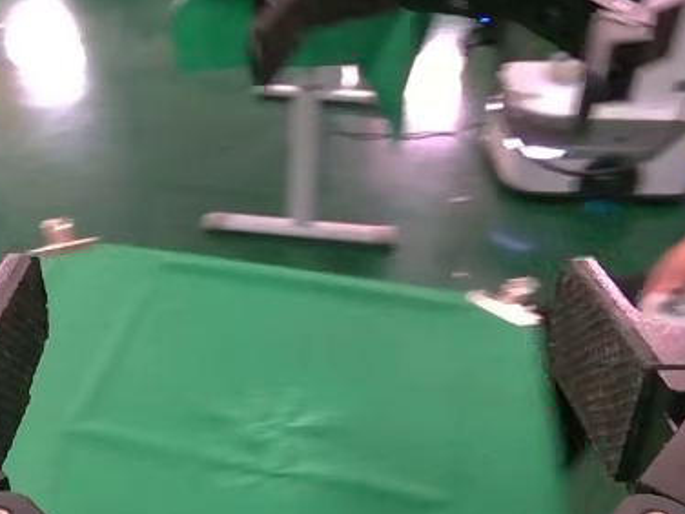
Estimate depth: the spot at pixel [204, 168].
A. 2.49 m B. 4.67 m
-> A.
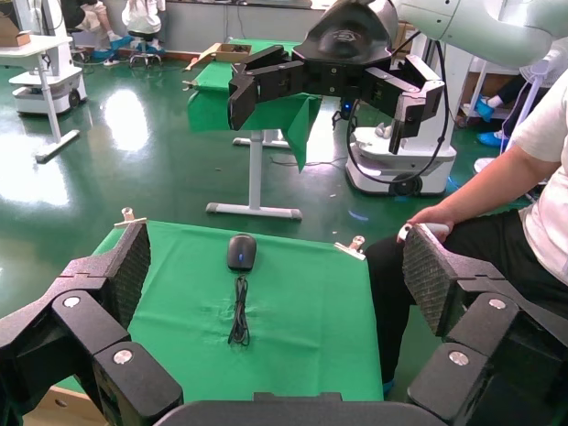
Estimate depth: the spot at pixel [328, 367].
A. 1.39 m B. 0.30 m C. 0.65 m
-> C.
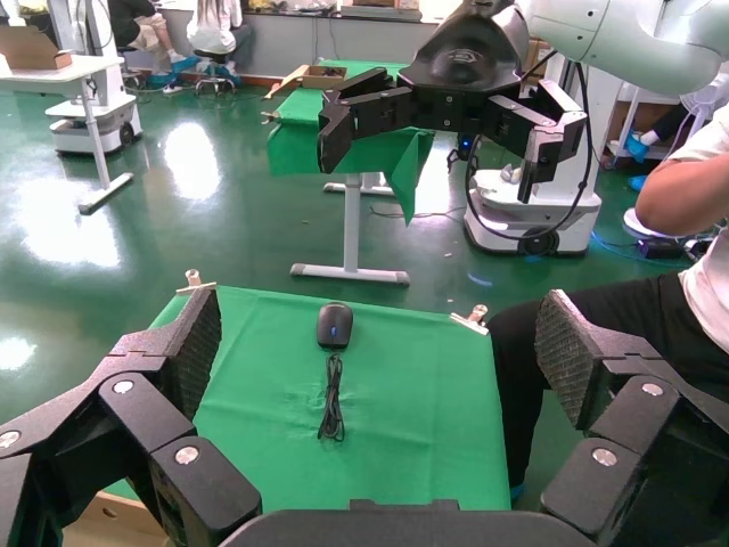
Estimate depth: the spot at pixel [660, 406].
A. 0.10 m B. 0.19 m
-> A.
